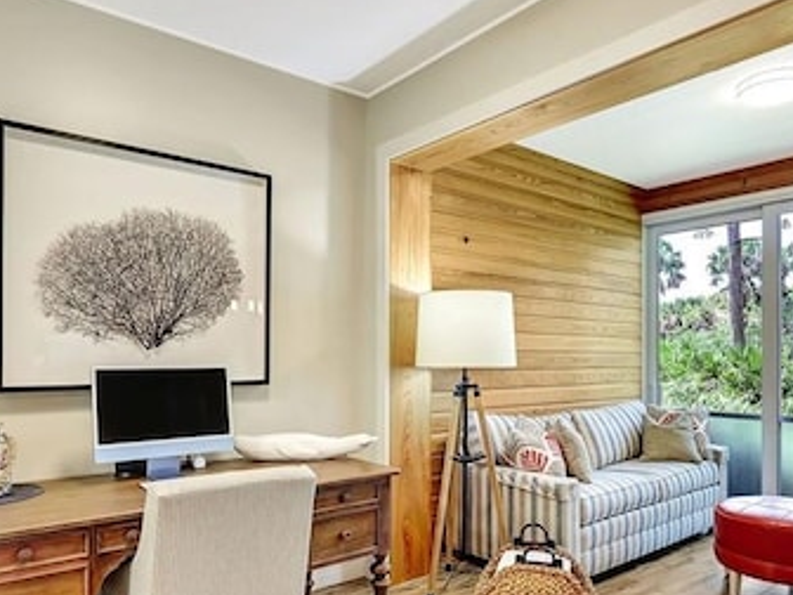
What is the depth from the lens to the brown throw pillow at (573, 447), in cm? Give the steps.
Edge pixels: (557, 418), (587, 483)
Actual span across the view ≈ 42.9 cm
Apparent span = √((587 - 557)² + (483 - 418)²) = 72 px
Focal length ≈ 620 px
Distance from the camera = focal length · actual span / apparent span = 620 · 42.9 / 72 = 369.4 cm
